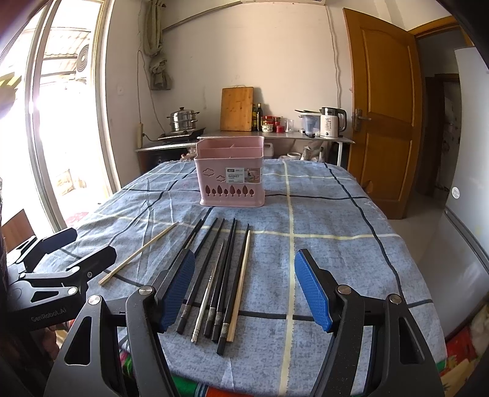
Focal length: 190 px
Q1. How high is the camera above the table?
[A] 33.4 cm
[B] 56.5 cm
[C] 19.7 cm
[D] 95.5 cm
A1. [C] 19.7 cm

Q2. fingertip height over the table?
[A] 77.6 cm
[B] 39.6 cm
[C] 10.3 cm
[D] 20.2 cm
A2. [C] 10.3 cm

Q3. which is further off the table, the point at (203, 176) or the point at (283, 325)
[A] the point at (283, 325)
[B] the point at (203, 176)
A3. [B] the point at (203, 176)

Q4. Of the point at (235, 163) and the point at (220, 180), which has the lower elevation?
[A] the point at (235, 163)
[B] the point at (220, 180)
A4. [B] the point at (220, 180)

